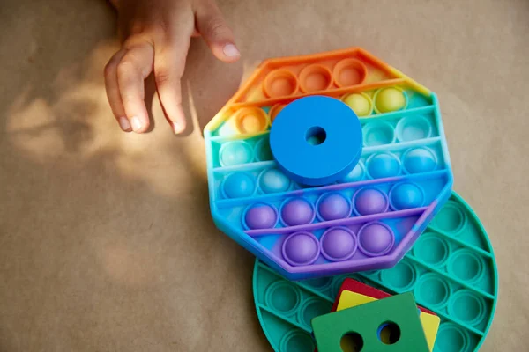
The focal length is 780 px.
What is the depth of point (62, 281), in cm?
43.4
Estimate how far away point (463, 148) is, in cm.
44.0
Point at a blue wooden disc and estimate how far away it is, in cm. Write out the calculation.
Location: (316, 140)
Opposite edges: (270, 143), (361, 138)
Span in the image = √((361 - 270)² + (143 - 138)²) = 91 px
Real span ≈ 4.6 cm
Distance from the camera = focal length · real span / span in the image = 780 · 4.6 / 91 = 39.4 cm
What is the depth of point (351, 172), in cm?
39.7
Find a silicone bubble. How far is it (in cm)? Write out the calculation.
Location: (467, 307)
Opposite edges: (450, 297), (484, 317)
Span in the image = √((484 - 450)² + (317 - 297)²) = 39 px
Real span ≈ 2.0 cm
Distance from the camera = focal length · real span / span in the image = 780 · 2.0 / 39 = 40.0 cm
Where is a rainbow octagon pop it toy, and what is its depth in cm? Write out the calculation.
Location: (328, 165)
Opposite edges: (208, 182), (444, 145)
Span in the image = √((444 - 208)² + (182 - 145)²) = 239 px
Real span ≈ 12.1 cm
Distance from the camera = focal length · real span / span in the image = 780 · 12.1 / 239 = 39.5 cm
